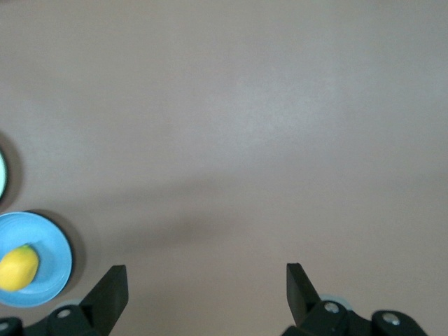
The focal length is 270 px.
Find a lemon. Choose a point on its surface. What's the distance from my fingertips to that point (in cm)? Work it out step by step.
Where the fingertips would meet: pixel (207, 267), depth ≈ 16.4 cm
Lemon: pixel (19, 265), depth ≈ 52.9 cm
Forward = object depth - fingertip depth = 52.9 - 16.4 = 36.5 cm
Right of the fingertips ≈ -39.7 cm
Down from the fingertips ≈ 13.1 cm
Distance = √(forward² + right² + down²) = √(36.5² + (-39.7)² + 13.1²) = 55.5 cm
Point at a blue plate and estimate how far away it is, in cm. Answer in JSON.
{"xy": [21, 227], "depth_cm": 56.4}
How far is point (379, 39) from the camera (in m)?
0.524
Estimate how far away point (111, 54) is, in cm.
53.3
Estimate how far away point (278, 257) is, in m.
0.569
